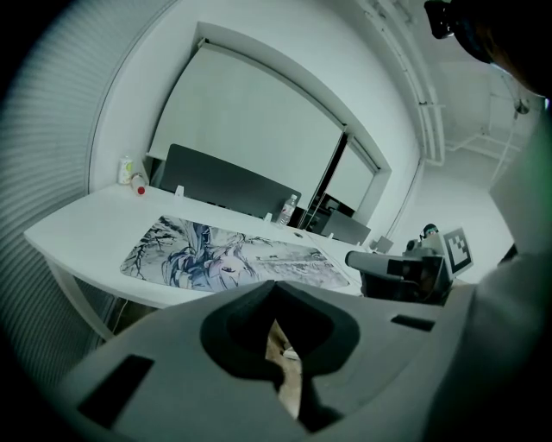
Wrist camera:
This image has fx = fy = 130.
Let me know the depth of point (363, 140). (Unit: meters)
1.036 m
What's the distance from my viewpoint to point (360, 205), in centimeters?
155.6 cm
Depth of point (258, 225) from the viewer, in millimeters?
717 mm
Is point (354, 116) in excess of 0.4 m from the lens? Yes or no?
Yes
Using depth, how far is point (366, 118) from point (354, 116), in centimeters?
15.7 cm
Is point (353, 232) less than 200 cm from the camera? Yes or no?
Yes
